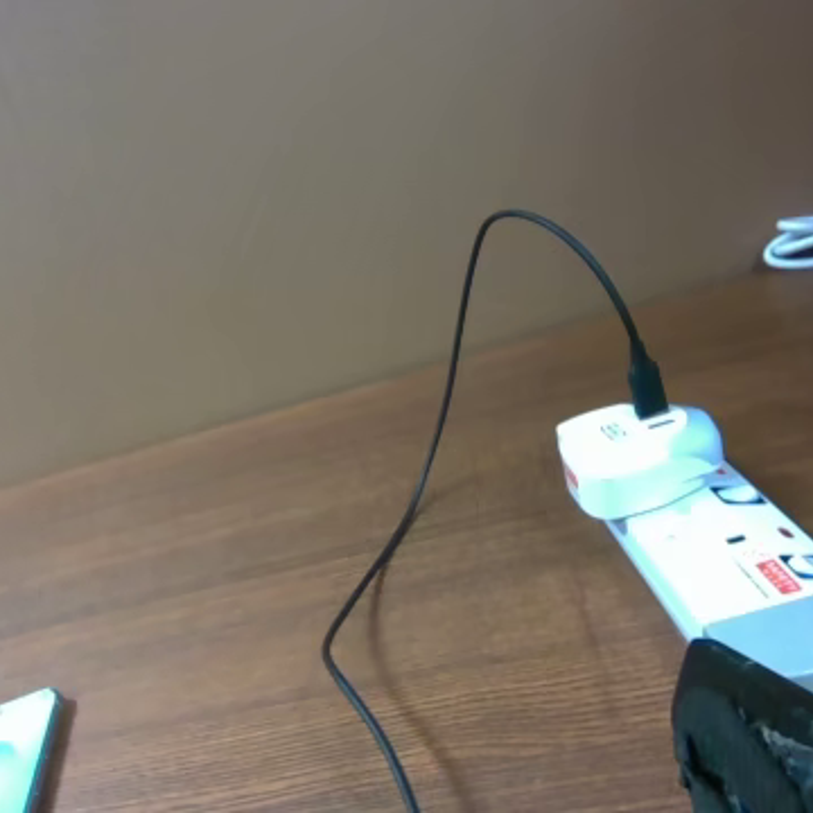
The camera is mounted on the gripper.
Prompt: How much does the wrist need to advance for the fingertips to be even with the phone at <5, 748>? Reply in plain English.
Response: 18.6 cm or so.

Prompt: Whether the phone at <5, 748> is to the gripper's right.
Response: No

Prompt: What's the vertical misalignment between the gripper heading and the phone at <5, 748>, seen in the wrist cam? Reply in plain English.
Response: Shift 23.5 cm down to line up.

